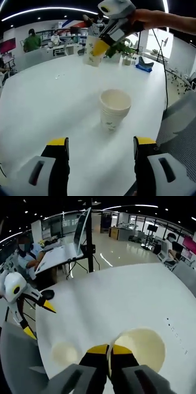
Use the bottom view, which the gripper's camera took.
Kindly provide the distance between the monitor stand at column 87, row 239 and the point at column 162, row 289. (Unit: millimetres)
577
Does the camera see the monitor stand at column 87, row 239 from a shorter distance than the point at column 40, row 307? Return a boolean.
false
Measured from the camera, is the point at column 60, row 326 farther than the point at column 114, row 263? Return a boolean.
false
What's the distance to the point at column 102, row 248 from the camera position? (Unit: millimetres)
2709
